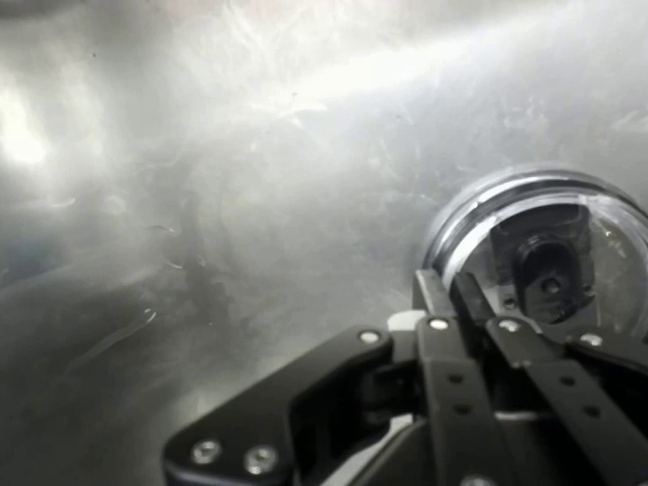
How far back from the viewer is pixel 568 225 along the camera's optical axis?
168 mm

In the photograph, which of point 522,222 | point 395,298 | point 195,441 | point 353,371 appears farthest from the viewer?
point 395,298

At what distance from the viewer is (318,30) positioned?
169 millimetres

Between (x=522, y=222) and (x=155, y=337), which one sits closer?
(x=522, y=222)

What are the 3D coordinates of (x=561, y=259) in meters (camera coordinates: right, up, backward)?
(0.084, -0.006, -0.169)

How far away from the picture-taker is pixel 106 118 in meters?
0.187

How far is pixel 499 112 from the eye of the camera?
0.166 meters

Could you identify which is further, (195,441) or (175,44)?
(175,44)

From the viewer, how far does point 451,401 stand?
0.294 feet

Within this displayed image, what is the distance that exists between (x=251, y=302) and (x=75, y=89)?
0.100 meters

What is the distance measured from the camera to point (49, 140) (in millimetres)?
189

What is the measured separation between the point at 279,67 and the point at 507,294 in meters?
0.116

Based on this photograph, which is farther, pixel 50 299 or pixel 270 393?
pixel 50 299

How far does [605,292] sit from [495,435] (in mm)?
121

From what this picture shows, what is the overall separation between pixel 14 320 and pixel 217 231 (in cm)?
7.3

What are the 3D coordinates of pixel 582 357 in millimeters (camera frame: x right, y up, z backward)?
(60, -27, -111)

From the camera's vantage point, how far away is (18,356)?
0.175 meters

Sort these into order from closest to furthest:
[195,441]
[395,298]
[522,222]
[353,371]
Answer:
[195,441], [353,371], [522,222], [395,298]

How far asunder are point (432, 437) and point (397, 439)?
0.012 m

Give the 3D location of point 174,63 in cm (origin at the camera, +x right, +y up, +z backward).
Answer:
(-5.2, 6.3, -17.9)

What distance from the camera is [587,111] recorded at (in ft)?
0.532

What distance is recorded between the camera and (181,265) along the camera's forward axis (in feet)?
0.654

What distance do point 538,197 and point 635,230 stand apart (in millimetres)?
36
